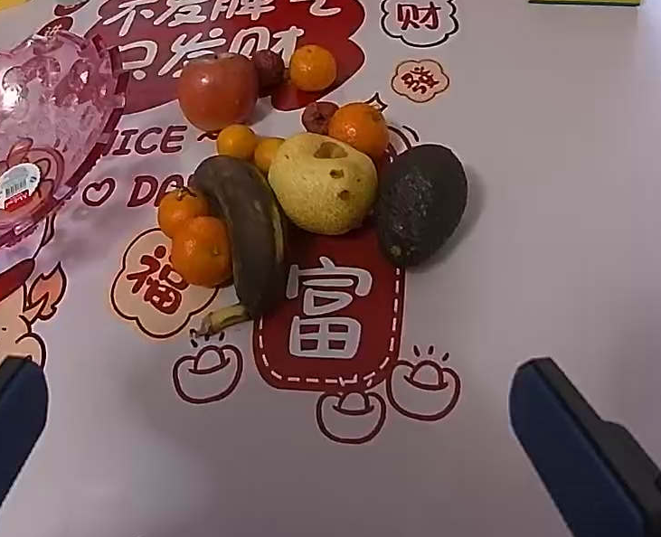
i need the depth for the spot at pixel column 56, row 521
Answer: roughly 28.8cm
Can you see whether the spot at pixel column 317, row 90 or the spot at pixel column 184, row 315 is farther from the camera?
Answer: the spot at pixel column 317, row 90
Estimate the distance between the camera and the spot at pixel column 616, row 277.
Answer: roughly 33.6cm
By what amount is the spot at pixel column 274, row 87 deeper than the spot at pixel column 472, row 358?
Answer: roughly 14.4cm
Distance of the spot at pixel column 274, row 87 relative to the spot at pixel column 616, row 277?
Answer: roughly 32.1cm
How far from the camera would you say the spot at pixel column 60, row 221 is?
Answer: roughly 41.3cm
